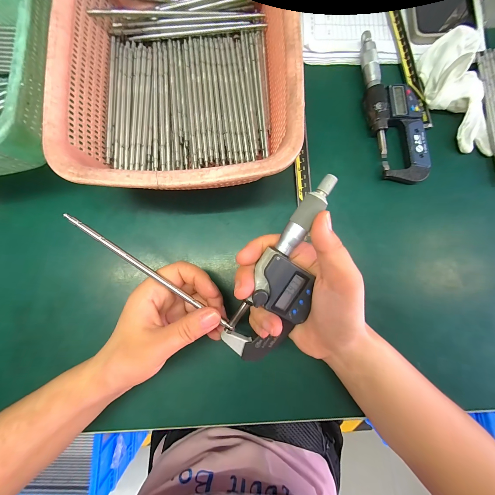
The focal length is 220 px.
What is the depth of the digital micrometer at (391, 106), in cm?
25.3
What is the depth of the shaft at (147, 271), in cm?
18.2
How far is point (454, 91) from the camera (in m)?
0.233
